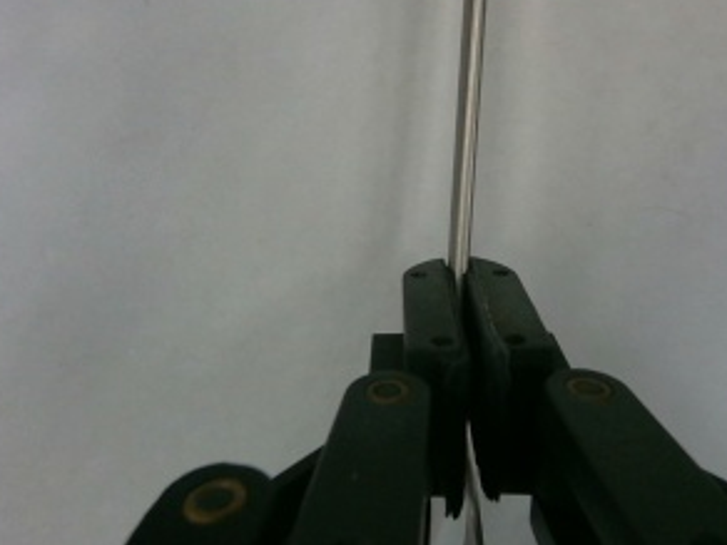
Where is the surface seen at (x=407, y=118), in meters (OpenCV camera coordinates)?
(0.010, -0.035, 0.120)

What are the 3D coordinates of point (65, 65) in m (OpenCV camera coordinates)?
(-0.065, -0.046, 0.124)

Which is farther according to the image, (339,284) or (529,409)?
(339,284)

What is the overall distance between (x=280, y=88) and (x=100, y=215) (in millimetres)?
49

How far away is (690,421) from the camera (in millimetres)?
119

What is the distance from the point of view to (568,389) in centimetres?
6.5

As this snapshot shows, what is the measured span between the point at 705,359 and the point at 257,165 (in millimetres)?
111

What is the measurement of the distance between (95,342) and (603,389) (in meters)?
0.107

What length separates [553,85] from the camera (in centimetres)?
11.8

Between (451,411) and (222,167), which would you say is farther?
(222,167)

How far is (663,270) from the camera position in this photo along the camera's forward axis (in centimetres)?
11.8

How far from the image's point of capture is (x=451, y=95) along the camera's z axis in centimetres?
12.0

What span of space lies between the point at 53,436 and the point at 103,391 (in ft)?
0.049

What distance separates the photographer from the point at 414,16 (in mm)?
120

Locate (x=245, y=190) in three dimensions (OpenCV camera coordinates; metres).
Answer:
(-0.026, -0.018, 0.123)

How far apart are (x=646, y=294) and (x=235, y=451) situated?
0.100m

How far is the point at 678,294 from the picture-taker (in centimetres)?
11.8

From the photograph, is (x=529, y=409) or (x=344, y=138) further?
(x=344, y=138)

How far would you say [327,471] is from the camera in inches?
2.14

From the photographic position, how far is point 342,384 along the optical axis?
0.402 ft
